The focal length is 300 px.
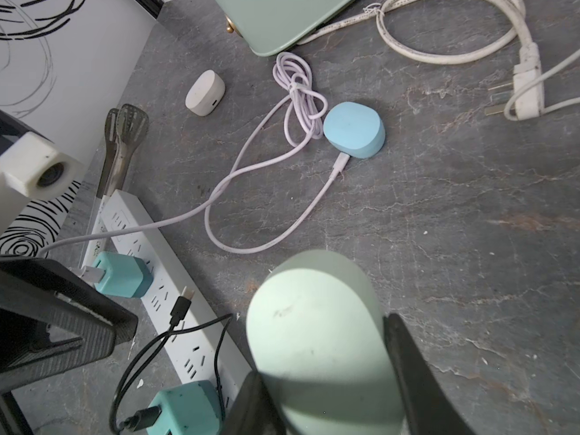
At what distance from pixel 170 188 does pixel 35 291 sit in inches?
10.02

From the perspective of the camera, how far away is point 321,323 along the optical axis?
0.076 meters

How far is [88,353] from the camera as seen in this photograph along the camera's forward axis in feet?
0.587

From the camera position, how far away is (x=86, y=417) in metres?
0.368

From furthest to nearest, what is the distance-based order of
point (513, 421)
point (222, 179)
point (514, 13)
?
point (222, 179)
point (514, 13)
point (513, 421)

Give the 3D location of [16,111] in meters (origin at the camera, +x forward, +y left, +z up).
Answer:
(0.579, 0.473, 0.175)

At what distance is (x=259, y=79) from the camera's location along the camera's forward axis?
1.457 feet

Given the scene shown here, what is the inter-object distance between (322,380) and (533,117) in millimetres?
241

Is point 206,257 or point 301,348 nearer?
point 301,348

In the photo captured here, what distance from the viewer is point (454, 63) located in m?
0.247

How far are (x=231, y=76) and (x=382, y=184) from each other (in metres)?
0.336

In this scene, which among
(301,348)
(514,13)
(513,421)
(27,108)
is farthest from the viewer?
(27,108)

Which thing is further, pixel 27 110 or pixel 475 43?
pixel 27 110

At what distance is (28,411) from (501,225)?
1.826 feet

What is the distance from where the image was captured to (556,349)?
0.542 ft

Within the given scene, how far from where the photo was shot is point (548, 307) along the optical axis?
0.172 meters

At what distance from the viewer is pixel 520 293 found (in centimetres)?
18.2

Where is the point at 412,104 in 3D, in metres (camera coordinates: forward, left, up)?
(0.263, -0.116, 0.099)

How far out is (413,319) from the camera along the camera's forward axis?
213 mm

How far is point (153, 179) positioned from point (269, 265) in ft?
0.765

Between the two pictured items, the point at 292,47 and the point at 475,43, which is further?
the point at 292,47

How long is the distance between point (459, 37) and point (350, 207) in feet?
0.590

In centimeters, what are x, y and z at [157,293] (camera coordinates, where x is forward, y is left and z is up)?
(32.7, 13.3, -7.2)
